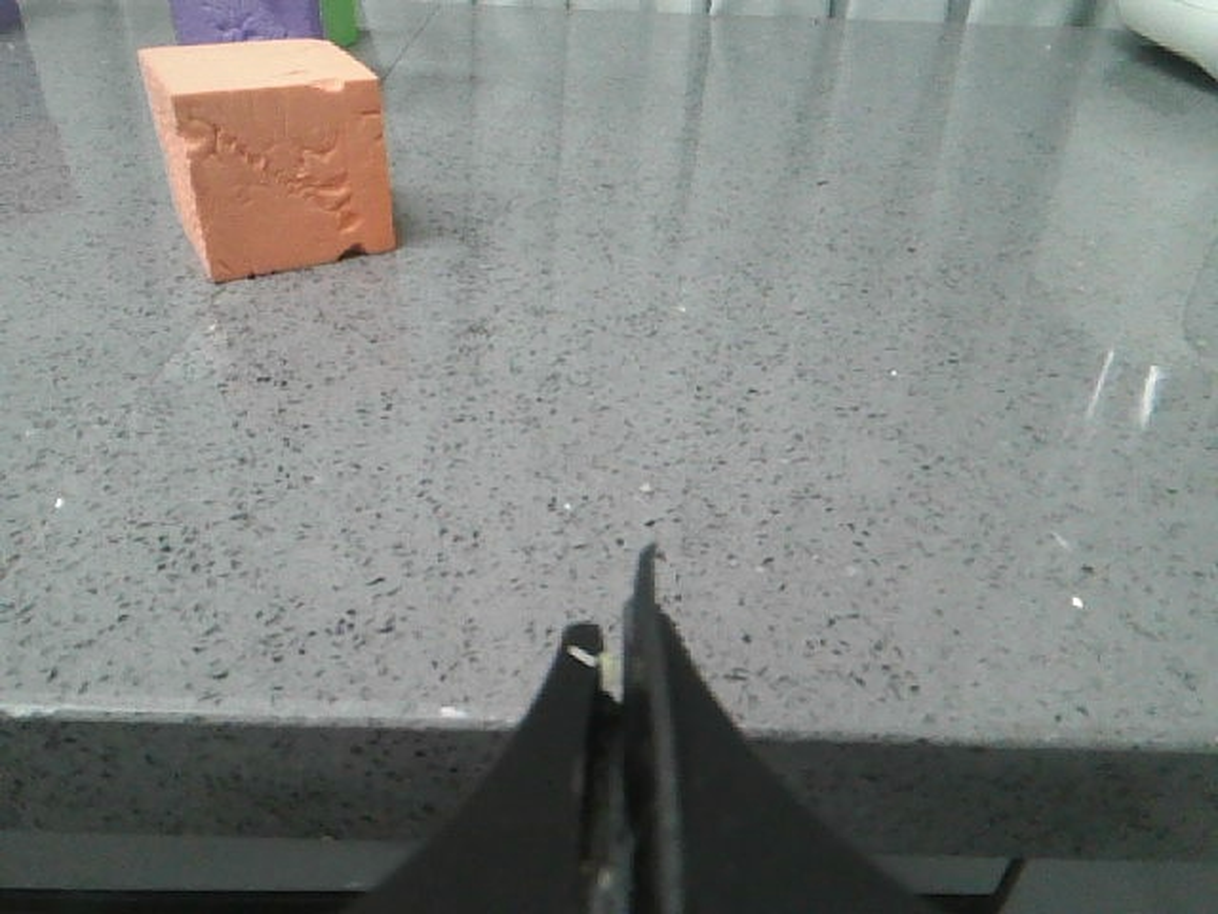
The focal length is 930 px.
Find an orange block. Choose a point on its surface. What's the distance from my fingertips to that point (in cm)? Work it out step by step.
Where the fingertips would meet: at (627, 692), depth ≈ 11.7 cm
Orange block: at (269, 151), depth ≈ 29.3 cm
Forward = object depth − fingertip depth = 29.3 − 11.7 = 17.6 cm
Right of the fingertips ≈ -10.7 cm
Down from the fingertips ≈ -12.0 cm
Straight-line distance = √(forward² + right² + down²) = √(17.6² + (-10.7)² + (-12.0)²) = 23.8 cm
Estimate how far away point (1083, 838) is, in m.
0.183
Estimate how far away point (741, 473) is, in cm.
23.3
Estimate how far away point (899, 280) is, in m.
0.327
